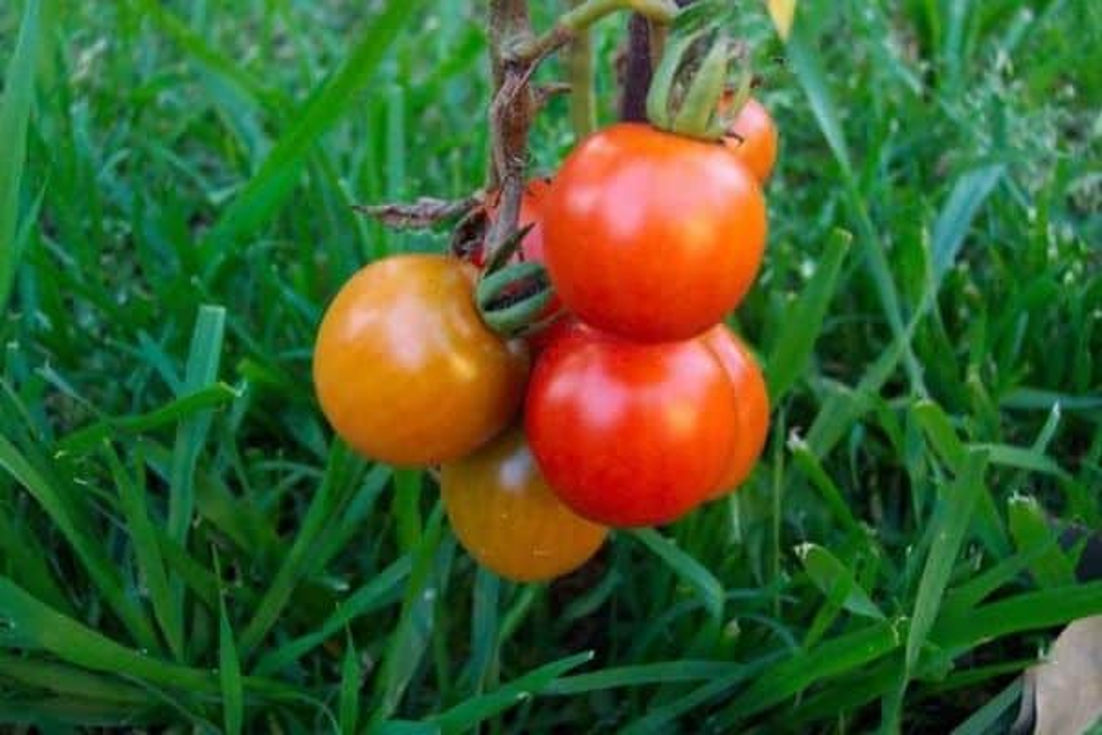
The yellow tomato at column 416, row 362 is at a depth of 32.0 centimeters.
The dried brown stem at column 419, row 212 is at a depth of 33.0 centimeters.
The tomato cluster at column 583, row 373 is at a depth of 31.3 centimeters.
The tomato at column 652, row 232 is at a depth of 29.2 centimeters.
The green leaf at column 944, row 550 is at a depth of 36.2 centimeters.
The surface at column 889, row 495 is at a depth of 44.4 centimeters.
